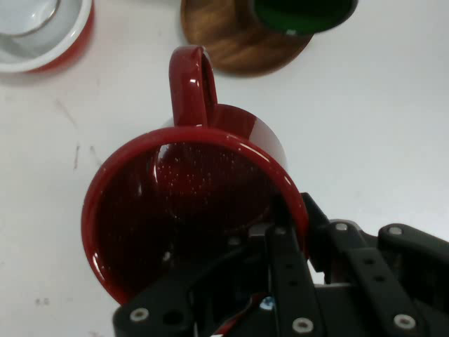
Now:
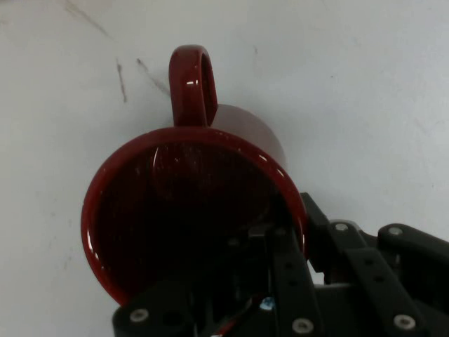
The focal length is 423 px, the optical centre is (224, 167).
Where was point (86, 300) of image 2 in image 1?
[0, 297]
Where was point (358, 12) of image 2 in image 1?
hidden
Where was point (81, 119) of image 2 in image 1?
[41, 172]
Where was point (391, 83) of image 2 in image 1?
hidden
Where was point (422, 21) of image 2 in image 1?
hidden
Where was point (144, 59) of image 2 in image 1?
[95, 147]
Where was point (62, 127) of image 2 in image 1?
[26, 174]
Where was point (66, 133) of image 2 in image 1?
[27, 178]
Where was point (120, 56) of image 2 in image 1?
[80, 141]
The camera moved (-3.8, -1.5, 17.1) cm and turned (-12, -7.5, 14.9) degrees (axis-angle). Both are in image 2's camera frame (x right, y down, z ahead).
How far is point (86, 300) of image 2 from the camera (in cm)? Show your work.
Same point in image 1: (0, 297)
Lens distortion: small
Corrected for the turn = (0, 297) rotated by (12, 7.5, -14.9) degrees = (101, 242)
Parallax in y = 242 − 300 = -58 px
Pixels from centre = 242 − 167 = 75 px
Depth = (focal length × move down − pixels from centre × move ahead) / parallax = (423 × (-1.5) − 75 × 17.1) / (-58) = (-634.5 − 1282.5) / (-58) = -1917 / (-58) = 33.1 cm
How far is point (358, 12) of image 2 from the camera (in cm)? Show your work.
Same point in image 1: hidden, so can't triangulate
Depth by eye ≈ 25.6 cm
